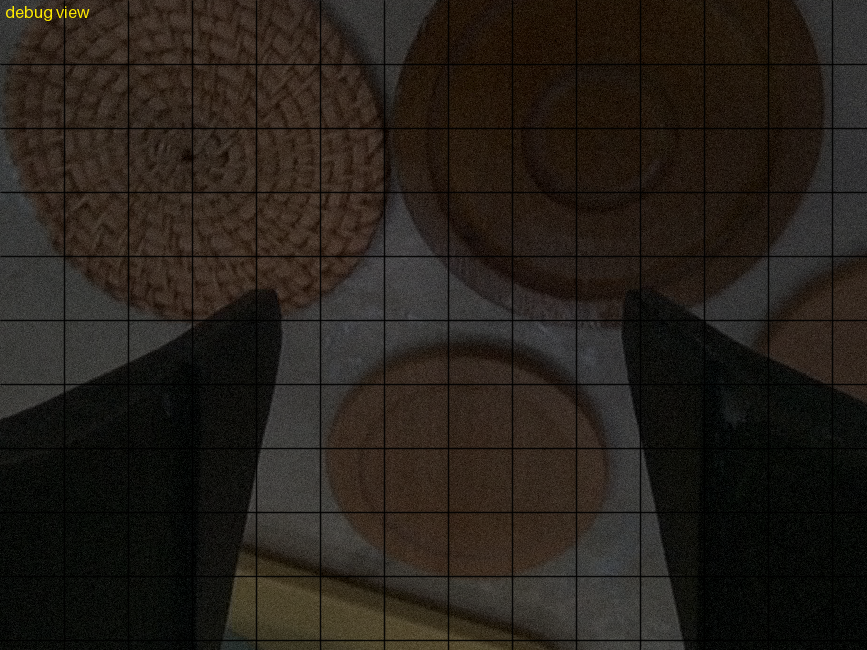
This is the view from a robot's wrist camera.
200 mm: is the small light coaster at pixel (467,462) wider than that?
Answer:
no
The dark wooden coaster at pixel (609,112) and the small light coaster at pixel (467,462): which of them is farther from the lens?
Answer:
the small light coaster
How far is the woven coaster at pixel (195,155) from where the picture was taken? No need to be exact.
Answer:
205 mm
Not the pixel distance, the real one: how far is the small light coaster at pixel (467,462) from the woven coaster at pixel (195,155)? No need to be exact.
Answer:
125 mm
